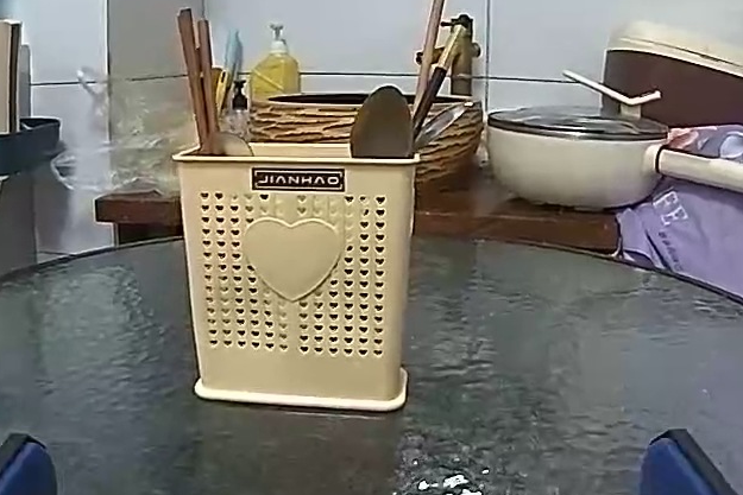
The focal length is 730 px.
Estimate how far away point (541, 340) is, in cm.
56.8
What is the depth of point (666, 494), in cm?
10.4
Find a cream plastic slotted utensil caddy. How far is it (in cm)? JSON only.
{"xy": [295, 232], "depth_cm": 42.4}
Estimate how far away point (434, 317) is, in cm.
62.3
